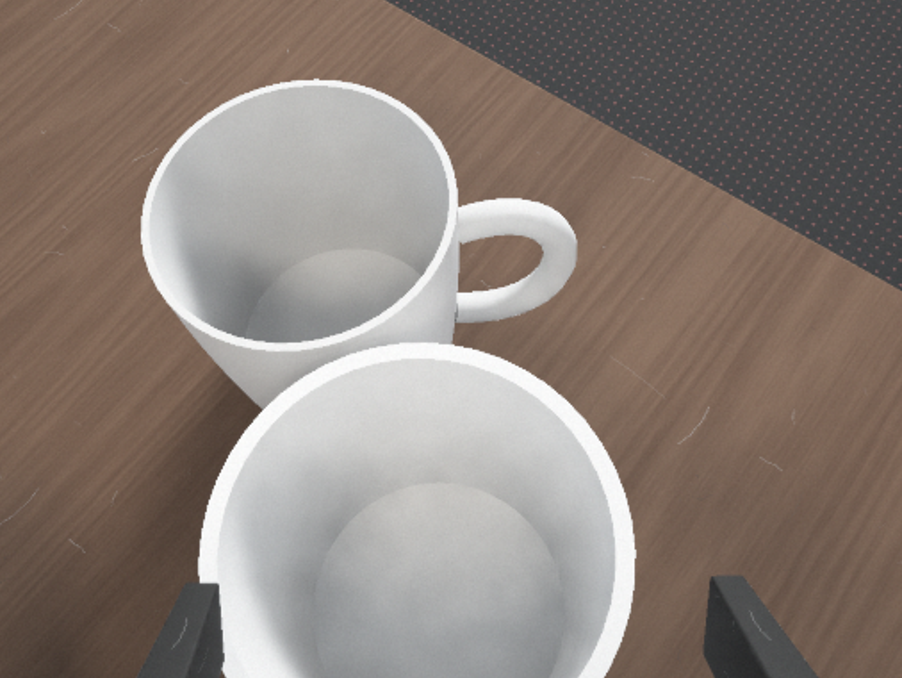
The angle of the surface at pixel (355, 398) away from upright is 1 degree.
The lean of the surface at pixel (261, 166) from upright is 3 degrees.
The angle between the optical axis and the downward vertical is 25 degrees.
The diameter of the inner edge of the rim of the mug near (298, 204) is 7.9 cm.
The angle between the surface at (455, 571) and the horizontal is 0 degrees.
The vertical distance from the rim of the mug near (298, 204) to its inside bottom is 8.2 cm.
